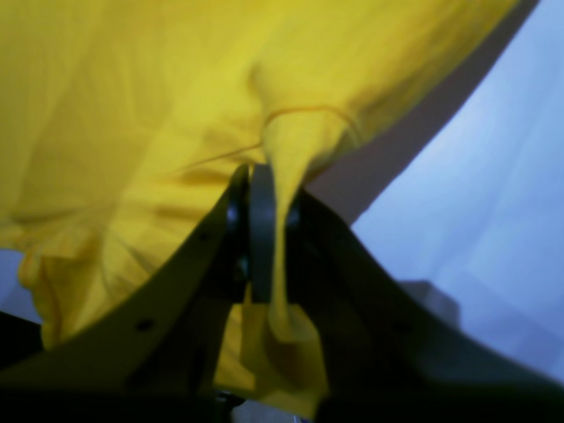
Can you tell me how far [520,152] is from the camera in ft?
0.453

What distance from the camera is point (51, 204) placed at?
215 mm

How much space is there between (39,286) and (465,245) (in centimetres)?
25.6

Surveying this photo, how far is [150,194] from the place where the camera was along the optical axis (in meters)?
0.182

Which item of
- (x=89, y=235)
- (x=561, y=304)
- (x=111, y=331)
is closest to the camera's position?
(x=111, y=331)

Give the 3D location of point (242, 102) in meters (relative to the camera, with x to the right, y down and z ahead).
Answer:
(-0.020, -0.054, 0.160)

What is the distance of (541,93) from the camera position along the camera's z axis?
13.5 centimetres

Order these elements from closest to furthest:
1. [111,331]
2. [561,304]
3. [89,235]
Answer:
1. [111,331]
2. [561,304]
3. [89,235]

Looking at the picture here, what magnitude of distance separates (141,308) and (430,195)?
0.135m

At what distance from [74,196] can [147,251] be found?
7.3 cm

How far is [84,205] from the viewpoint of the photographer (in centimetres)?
20.3

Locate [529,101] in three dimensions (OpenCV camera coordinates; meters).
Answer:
(0.103, -0.046, 0.136)

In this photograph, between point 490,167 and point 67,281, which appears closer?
point 490,167

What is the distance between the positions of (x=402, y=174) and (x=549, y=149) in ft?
0.187

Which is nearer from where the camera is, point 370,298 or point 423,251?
point 370,298

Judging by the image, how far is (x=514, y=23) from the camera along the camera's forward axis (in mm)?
137

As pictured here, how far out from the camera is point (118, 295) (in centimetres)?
19.0

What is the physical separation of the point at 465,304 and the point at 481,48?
11.4cm

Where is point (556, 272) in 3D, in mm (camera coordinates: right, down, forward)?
(113, 25, 135)

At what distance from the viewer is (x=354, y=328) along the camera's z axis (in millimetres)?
66

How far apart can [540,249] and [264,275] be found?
121 millimetres

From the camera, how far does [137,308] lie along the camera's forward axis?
0.061m

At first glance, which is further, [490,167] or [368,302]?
[490,167]
